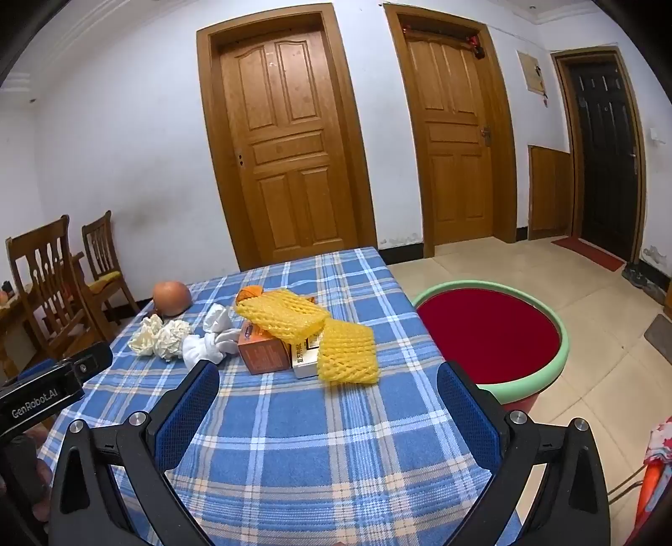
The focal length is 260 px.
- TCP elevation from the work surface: 9.7 cm
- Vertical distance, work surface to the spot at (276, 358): 1.7 cm
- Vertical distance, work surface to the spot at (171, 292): 4.6 cm
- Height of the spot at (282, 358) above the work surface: 1.6 cm
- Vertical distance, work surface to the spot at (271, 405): 0.0 cm
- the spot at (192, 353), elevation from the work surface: 3.4 cm
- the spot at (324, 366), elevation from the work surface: 3.0 cm
